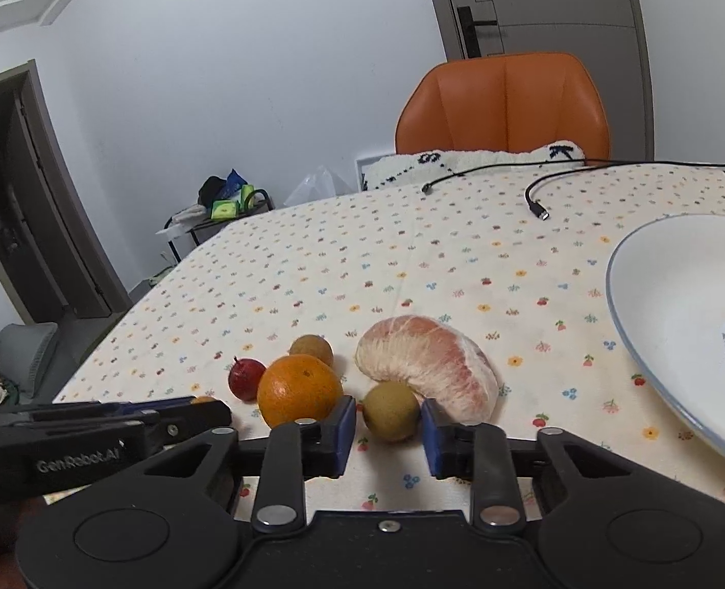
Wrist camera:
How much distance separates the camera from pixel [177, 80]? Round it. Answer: 164 centimeters
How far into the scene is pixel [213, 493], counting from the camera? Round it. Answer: 7 centimeters
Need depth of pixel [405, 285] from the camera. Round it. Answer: 27 centimeters
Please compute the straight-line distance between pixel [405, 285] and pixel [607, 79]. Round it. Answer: 160 centimeters
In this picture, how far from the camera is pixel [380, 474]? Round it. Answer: 15 centimeters
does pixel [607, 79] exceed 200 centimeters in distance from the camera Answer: no
